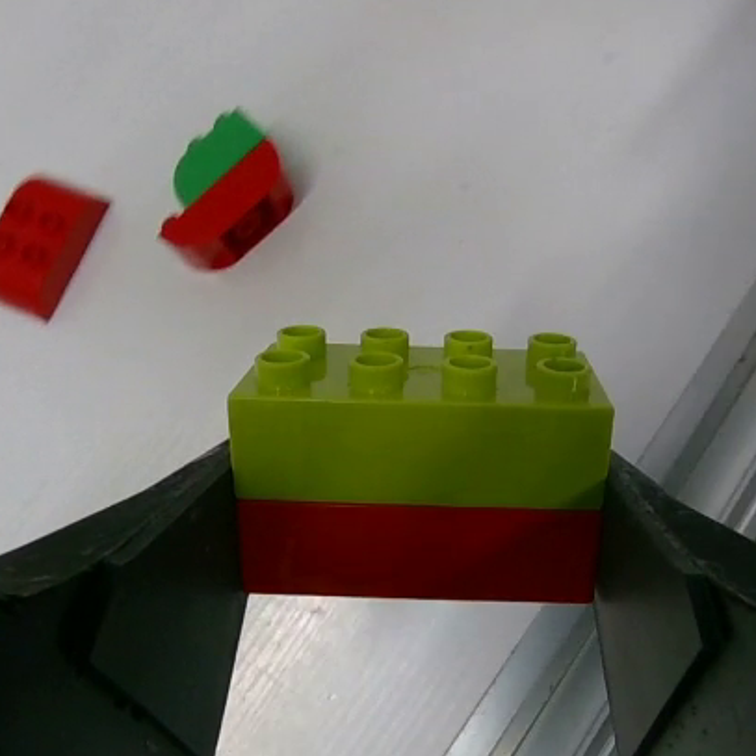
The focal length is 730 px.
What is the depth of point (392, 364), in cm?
12.6
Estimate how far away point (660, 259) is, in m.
0.34
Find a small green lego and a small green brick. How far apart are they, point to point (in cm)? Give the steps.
Small green lego: pixel (234, 136), depth ≈ 31.3 cm
Small green brick: pixel (379, 420), depth ≈ 12.2 cm
Gap across the image ≈ 13.8 cm
Depth gap = 31.3 − 12.2 = 19.1 cm
Distance = √(gap across the image² + depth gap²) = √(13.8² + 19.1²) = 23.6 cm
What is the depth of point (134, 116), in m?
0.35
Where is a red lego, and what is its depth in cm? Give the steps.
Pixel: (45, 229)
Opposite edges: (7, 301), (67, 186)
Size in the image = √((67 − 7)² + (301 − 186)²) = 130 px
True size ≈ 5.7 cm
Distance from the camera = focal length × true size ÷ size in the image = 730 × 5.7 ÷ 130 = 32.0 cm
